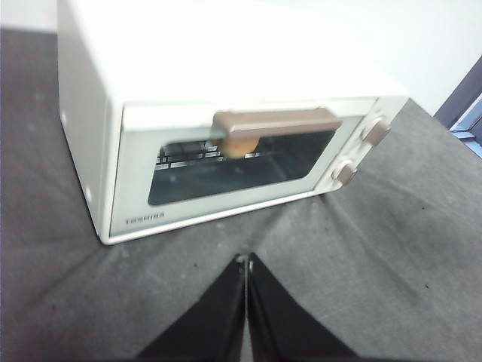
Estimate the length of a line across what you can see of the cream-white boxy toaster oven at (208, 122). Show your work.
Physical size ≈ 41.1 cm
Endpoints: (62, 122), (389, 122)
Size in the image = 389 − 62 = 327 px
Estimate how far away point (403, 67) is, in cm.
134.0
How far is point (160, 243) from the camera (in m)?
0.403
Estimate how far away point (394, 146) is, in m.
0.783
